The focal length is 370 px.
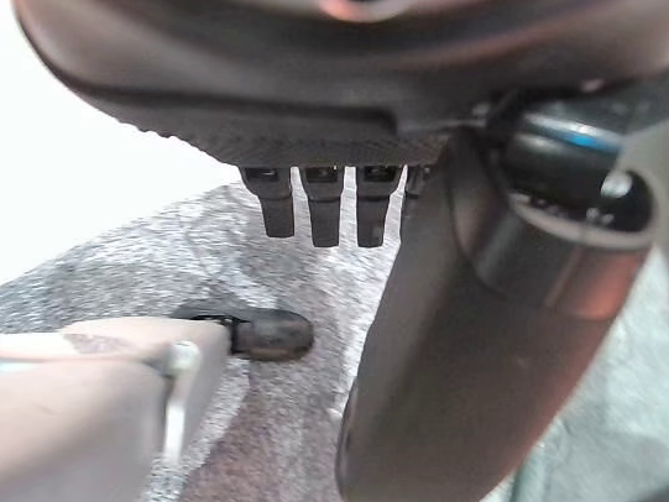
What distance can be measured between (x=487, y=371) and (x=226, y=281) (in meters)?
0.47

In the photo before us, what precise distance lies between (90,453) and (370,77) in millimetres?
176

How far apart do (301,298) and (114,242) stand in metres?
0.25

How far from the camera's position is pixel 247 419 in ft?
1.58

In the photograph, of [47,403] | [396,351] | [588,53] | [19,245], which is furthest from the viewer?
[19,245]

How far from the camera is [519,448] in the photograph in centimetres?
7.1

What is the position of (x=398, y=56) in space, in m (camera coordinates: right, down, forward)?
(0.008, -0.024, 0.047)

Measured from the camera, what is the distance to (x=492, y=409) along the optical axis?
0.07 metres

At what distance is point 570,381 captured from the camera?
0.201 feet

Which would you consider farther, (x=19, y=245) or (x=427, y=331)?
(x=19, y=245)

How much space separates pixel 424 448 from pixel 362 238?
0.14 m

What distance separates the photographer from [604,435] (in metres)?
0.55

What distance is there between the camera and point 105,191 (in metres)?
0.49

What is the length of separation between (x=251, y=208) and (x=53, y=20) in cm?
47.3

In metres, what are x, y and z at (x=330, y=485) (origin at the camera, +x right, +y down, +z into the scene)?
(-0.005, 0.310, 0.486)

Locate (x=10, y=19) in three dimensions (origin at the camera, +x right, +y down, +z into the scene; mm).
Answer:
(-419, -300, 489)

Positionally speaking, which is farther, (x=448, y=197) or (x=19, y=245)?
(x=19, y=245)

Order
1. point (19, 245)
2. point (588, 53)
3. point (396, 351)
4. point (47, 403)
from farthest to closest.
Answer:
point (19, 245) > point (47, 403) > point (396, 351) > point (588, 53)

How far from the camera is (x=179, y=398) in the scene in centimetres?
22.9

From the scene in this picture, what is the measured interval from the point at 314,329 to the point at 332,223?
352 mm

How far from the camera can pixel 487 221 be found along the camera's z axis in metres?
0.05

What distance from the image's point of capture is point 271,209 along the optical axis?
155 mm

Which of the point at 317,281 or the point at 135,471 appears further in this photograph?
the point at 317,281
